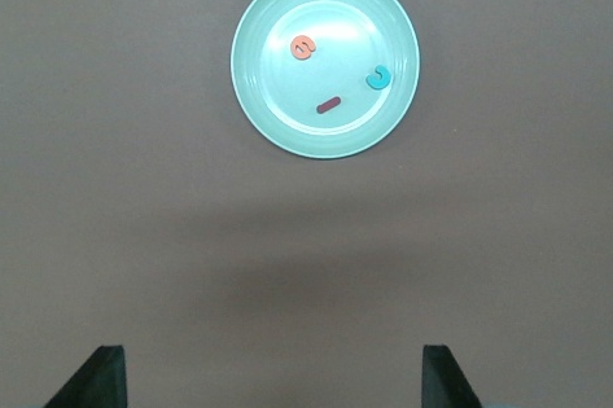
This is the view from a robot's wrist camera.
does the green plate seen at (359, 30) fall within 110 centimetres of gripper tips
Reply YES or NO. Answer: YES
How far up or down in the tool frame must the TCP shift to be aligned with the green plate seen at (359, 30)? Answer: 17.5 centimetres up
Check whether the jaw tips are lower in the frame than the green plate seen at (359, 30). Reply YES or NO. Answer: YES
